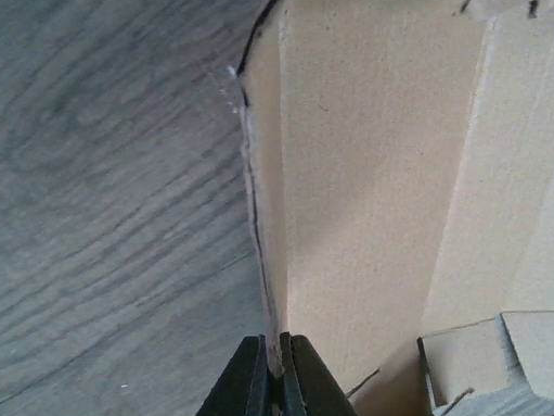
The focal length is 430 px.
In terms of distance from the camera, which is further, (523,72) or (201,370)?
(201,370)

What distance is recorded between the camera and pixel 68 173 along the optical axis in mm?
225

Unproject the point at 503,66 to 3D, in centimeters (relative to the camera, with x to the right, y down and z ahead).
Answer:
(10.4, -6.5, 19.4)

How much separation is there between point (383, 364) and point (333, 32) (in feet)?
0.56

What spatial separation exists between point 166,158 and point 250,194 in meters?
0.05

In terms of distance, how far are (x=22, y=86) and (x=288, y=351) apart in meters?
0.21

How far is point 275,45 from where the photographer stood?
0.19m

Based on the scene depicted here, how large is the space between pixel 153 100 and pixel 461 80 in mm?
150

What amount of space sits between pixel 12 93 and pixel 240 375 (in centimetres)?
21.5

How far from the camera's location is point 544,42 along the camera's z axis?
7.53 inches

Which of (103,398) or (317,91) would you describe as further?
(103,398)

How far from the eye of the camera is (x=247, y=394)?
2.61 inches

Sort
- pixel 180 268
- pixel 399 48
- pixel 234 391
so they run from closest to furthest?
pixel 234 391 → pixel 399 48 → pixel 180 268

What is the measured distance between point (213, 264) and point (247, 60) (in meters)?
0.11

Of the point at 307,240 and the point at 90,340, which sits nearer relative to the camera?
the point at 307,240

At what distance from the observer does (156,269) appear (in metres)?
0.24

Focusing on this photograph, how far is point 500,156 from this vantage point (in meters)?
0.21

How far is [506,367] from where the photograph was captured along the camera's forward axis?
0.24m

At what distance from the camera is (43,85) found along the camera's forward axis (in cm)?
21.6

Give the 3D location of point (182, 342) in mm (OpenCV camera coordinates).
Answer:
(-54, 78, 245)

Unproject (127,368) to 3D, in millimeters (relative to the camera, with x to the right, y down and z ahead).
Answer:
(-88, 95, 249)

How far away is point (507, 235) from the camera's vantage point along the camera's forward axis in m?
0.22

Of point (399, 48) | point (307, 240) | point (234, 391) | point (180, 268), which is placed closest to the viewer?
point (234, 391)
